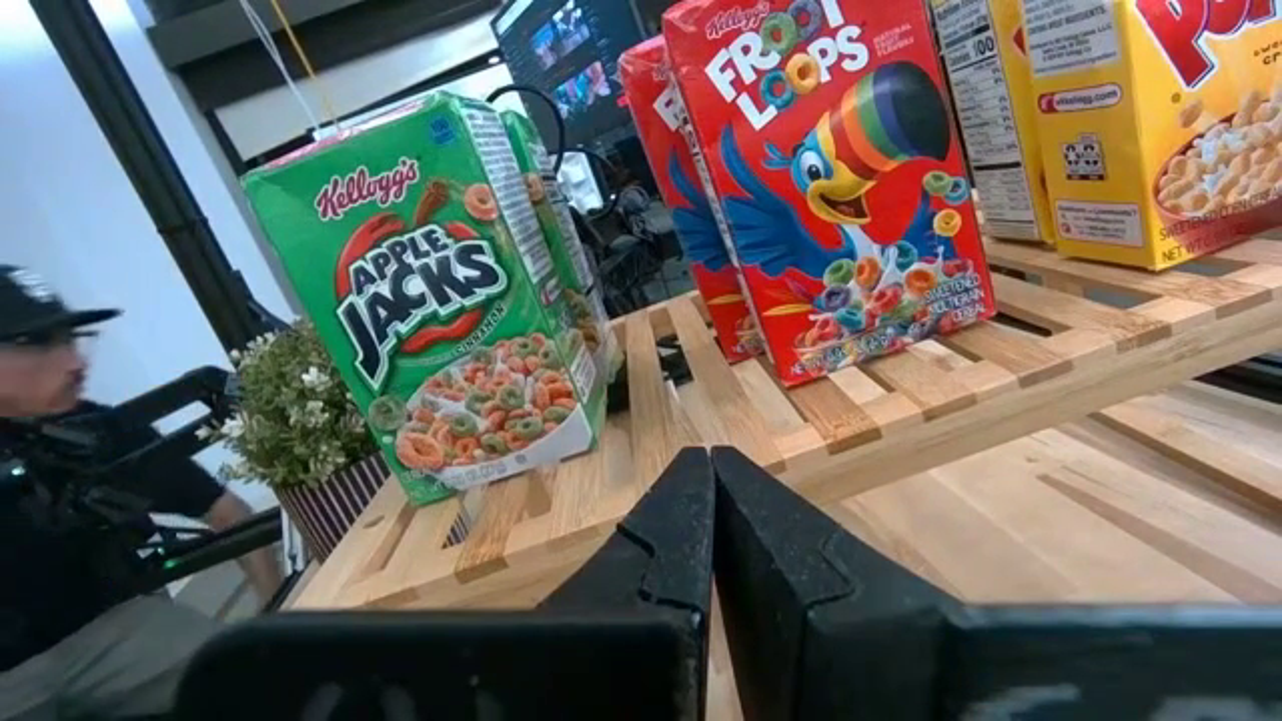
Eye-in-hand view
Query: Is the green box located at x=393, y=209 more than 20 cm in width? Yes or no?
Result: No
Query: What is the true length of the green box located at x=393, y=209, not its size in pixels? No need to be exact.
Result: 12 cm
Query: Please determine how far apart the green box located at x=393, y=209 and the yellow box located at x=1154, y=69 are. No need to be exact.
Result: 23 cm
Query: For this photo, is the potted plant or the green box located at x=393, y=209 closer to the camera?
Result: The green box
